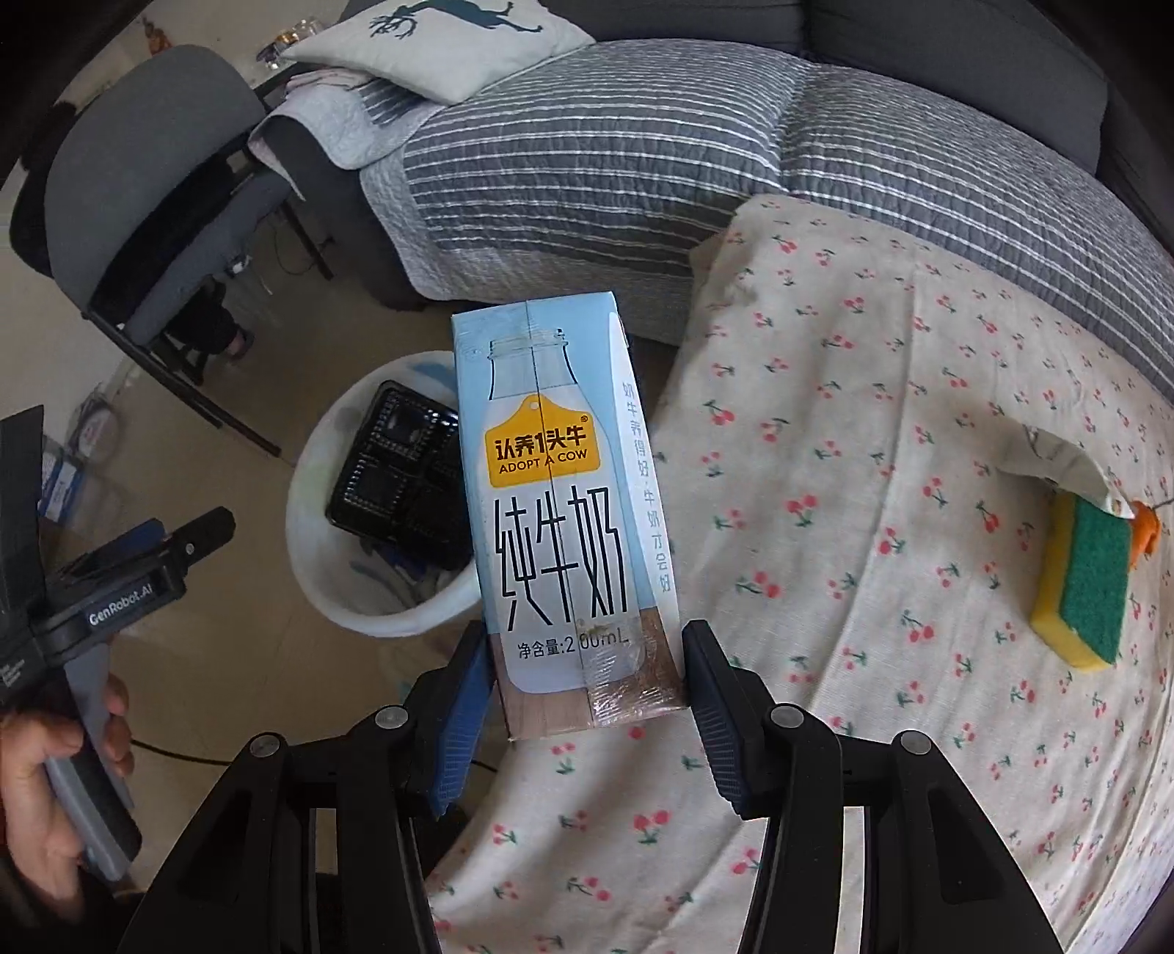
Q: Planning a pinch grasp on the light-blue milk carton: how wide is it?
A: Roughly 4.6 cm
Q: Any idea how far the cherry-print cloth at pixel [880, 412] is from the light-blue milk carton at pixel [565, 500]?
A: Roughly 18.6 cm
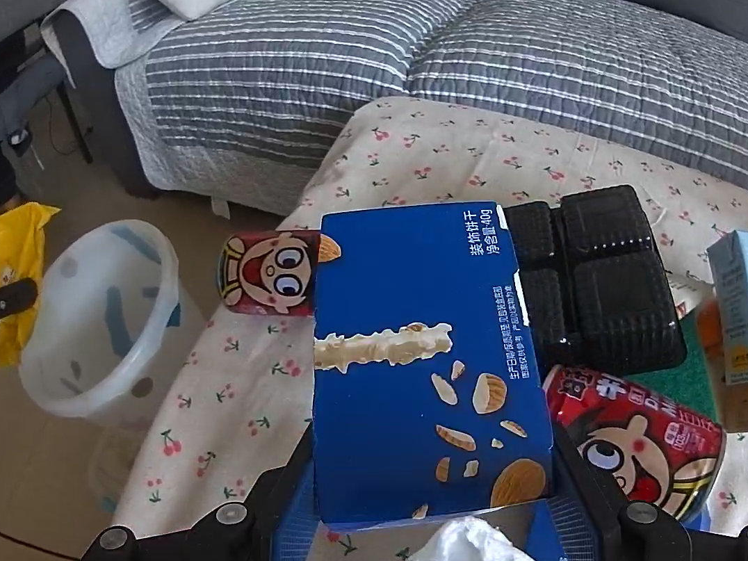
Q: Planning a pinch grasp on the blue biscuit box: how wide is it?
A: Roughly 5.7 cm
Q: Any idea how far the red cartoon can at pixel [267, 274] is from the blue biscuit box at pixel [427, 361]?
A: Roughly 14.9 cm
